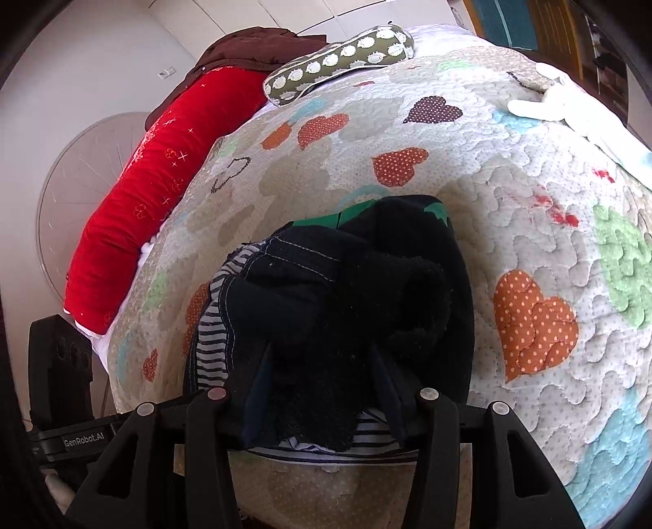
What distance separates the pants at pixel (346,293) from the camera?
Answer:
11.4 cm
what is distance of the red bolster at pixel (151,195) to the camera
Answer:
49.5 cm
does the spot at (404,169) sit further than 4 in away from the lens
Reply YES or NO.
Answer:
YES
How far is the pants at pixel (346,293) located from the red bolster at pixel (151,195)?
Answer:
61.9 cm
